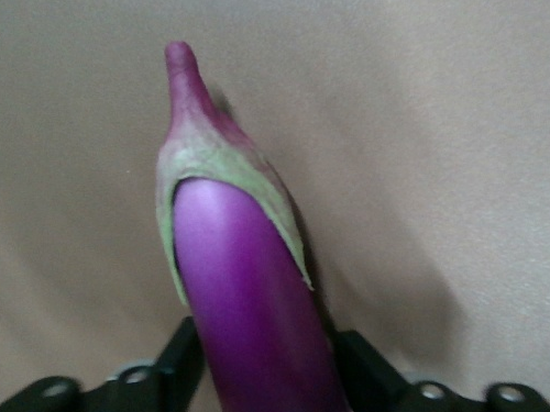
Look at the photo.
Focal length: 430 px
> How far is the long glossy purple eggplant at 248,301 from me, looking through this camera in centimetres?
10.6 cm
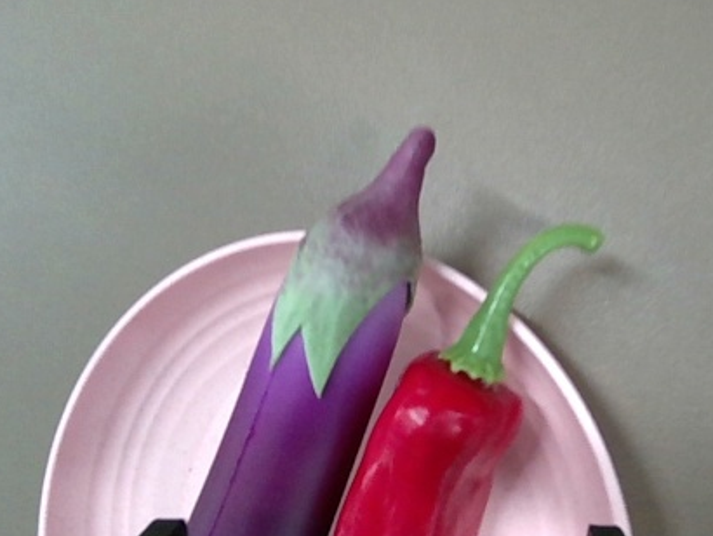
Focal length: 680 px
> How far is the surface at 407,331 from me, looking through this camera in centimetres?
21.3 cm
